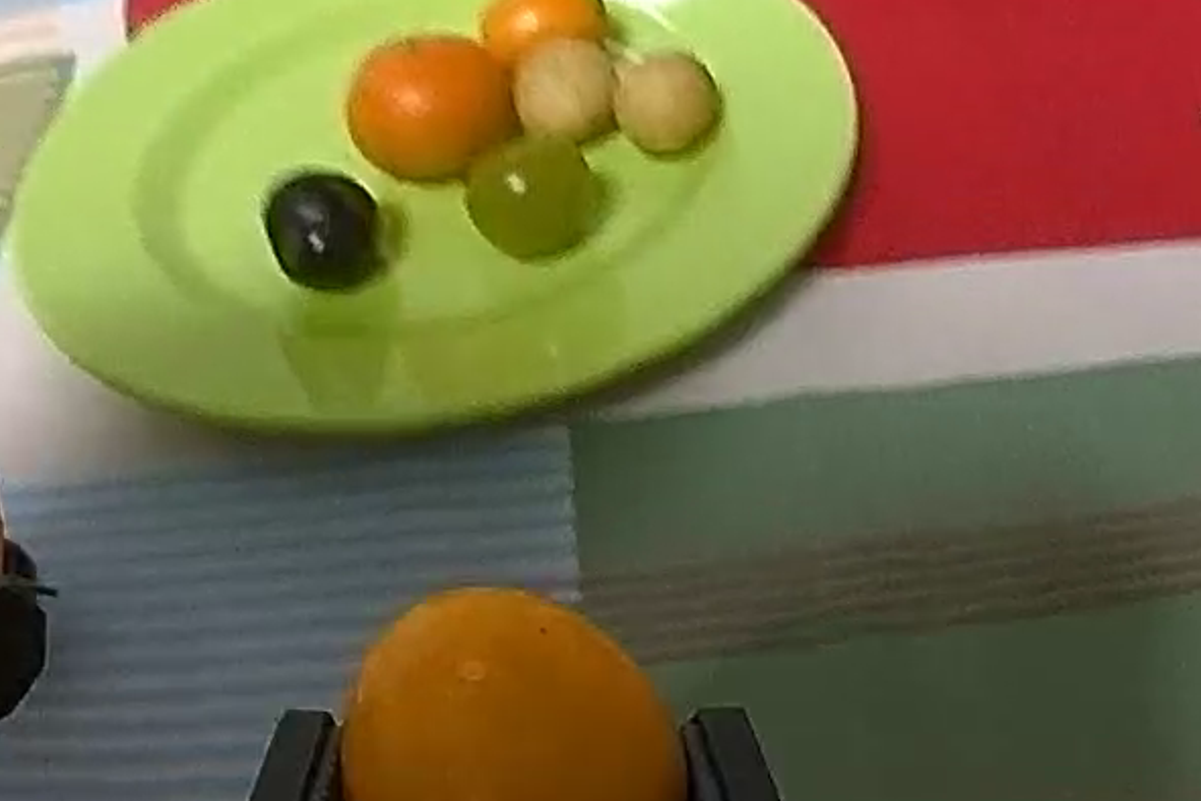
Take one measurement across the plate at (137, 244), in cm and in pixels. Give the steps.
Real size ≈ 21.4 cm
Edges: (8, 252), (855, 100)
Size in pixels = √((855 − 8)² + (252 − 100)²) = 861 px
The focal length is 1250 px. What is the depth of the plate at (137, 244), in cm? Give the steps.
Depth = focal length × real size / size in pixels = 1250 × 21.4 / 861 = 31.1 cm
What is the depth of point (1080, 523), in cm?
22.5
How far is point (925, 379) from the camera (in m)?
0.255
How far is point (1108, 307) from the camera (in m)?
0.262
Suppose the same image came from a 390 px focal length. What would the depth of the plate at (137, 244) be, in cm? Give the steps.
Depth = focal length × real size / size in pixels = 390 × 21.4 / 861 = 9.7 cm
